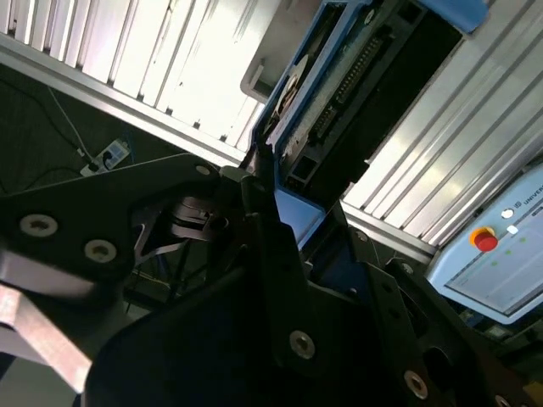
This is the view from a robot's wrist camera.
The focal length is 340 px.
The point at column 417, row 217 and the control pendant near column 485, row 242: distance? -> Around 10.0 cm, point to point.
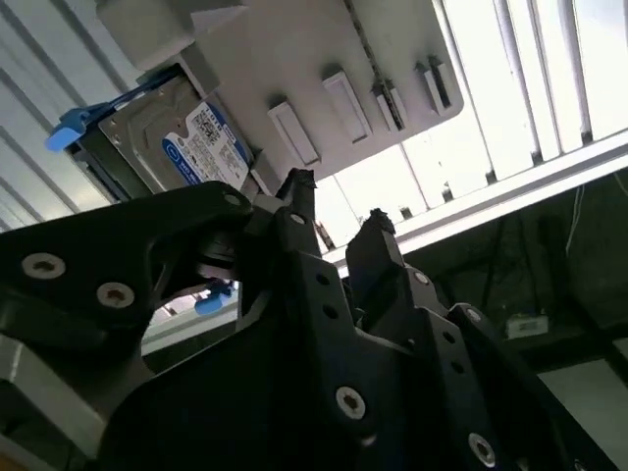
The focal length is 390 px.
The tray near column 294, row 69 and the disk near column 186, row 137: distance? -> Around 10.8 cm, point to point.
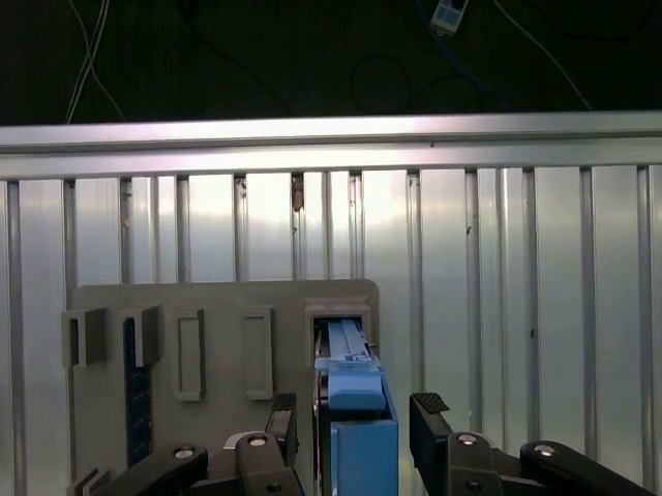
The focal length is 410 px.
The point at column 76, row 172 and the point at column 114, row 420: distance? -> Around 17.4 cm, point to point.
